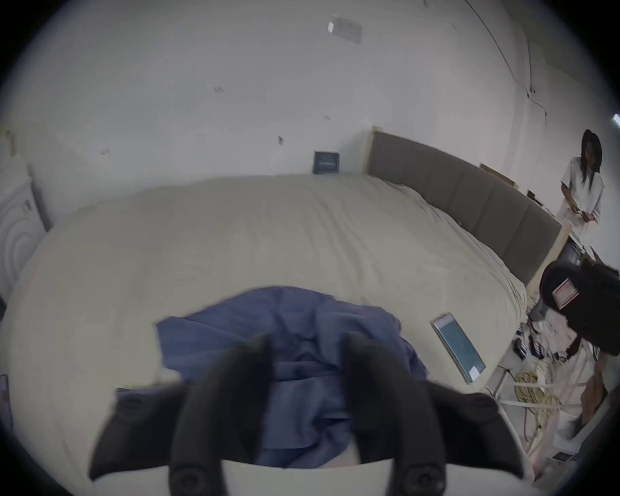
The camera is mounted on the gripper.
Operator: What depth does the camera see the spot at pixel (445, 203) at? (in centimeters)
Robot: about 73 centimeters
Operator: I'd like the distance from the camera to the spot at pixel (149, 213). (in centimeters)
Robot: about 54 centimeters
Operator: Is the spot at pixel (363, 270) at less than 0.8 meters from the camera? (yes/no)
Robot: yes
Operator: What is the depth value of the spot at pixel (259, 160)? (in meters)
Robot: about 0.99 meters
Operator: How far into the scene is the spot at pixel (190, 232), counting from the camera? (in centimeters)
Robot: about 48 centimeters
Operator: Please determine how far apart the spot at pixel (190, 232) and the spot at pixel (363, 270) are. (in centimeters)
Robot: about 47 centimeters
